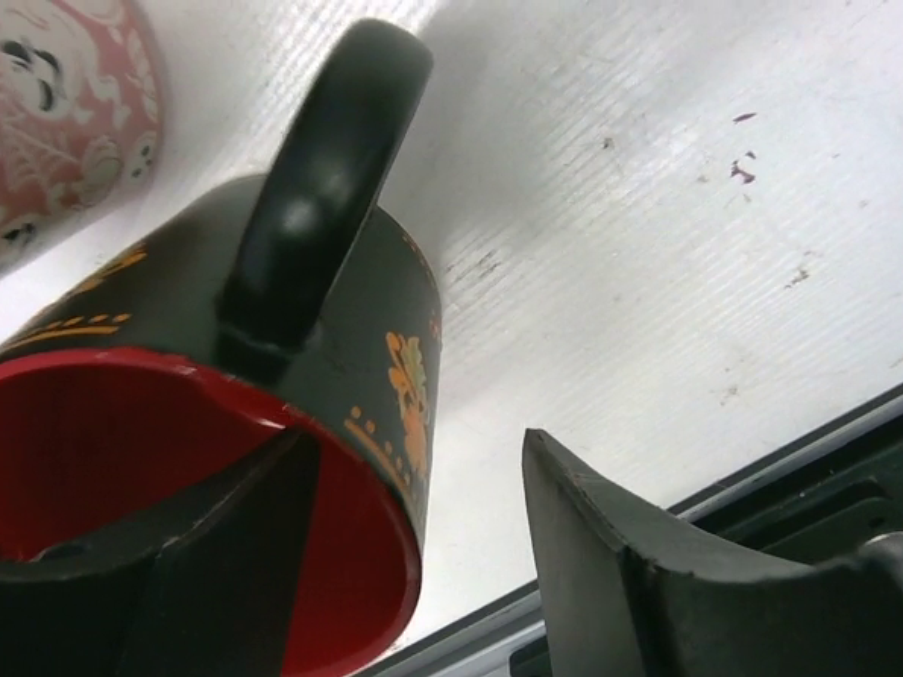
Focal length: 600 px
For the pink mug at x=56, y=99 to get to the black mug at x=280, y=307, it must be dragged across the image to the right.
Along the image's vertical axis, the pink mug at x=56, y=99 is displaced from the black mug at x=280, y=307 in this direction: up.
